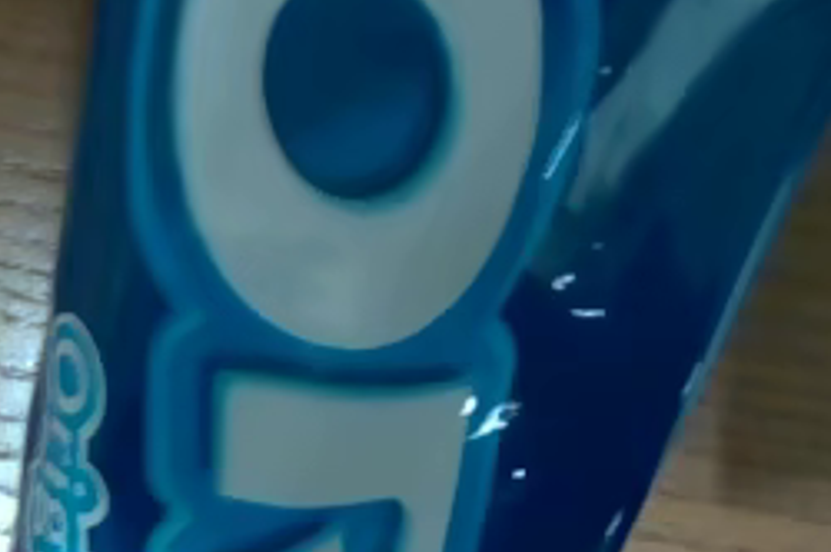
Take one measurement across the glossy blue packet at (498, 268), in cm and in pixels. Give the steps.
Physical size ≈ 4.2 cm
Opposite edges: (70, 200), (733, 306)
Apparent size = √((733 − 70)² + (306 − 200)²) = 671 px
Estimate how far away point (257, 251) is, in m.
0.06
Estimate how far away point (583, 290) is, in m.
0.06
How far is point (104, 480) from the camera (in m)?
0.07
